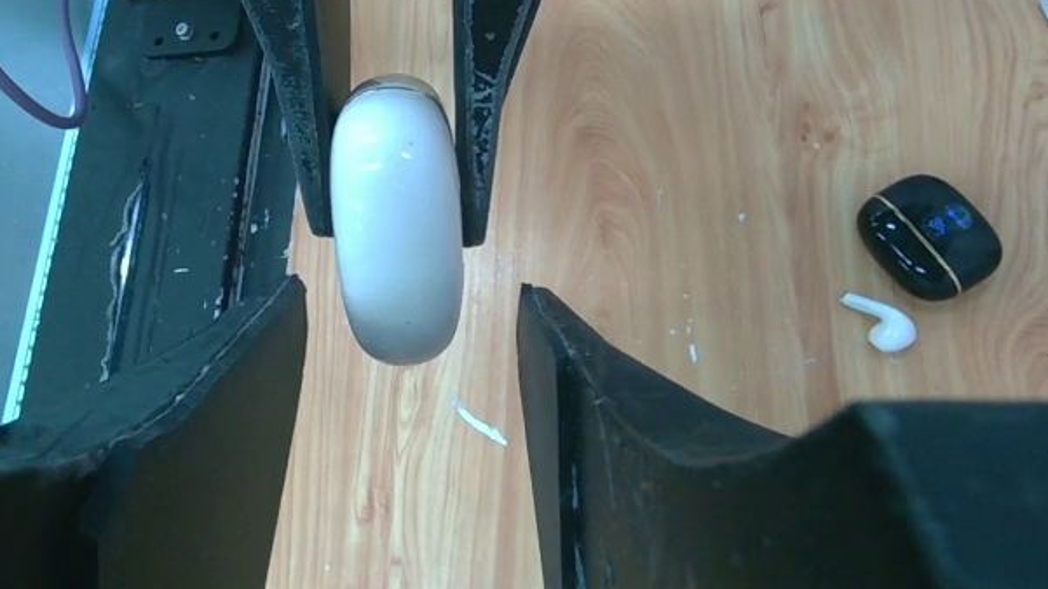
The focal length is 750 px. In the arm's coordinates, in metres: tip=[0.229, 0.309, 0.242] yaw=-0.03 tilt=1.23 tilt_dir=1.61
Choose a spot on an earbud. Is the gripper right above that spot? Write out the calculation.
Earbud: pixel (895, 333)
Going straight down, the gripper lands at: (409, 298)
Gap right in the image ≈ 0.161 m
Gap up in the image ≈ 0.024 m, ignoring height (the point only appears below the landing spot because of the viewpoint)
Image right, in the arm's axes = (cos(yaw), sin(yaw)) = (cos(-0.03), sin(-0.03)) = (1.000, -0.030)
Image up, in the arm's axes = (-sin(yaw), cos(yaw)) = (0.030, 1.000)
Move = gap right × image right + gap up × image up = 0.161 × (1.000, -0.030) + 0.024 × (0.030, 1.000) = (0.162, 0.019) m
Target = tip + move = (0.229, 0.309) + (0.162, 0.019) = (0.391, 0.328) m
Distance to move = √(0.162² + 0.019²) = 0.163 m
Lined up (within 0.02 m)? 0.163 ≥ 0.02, so no
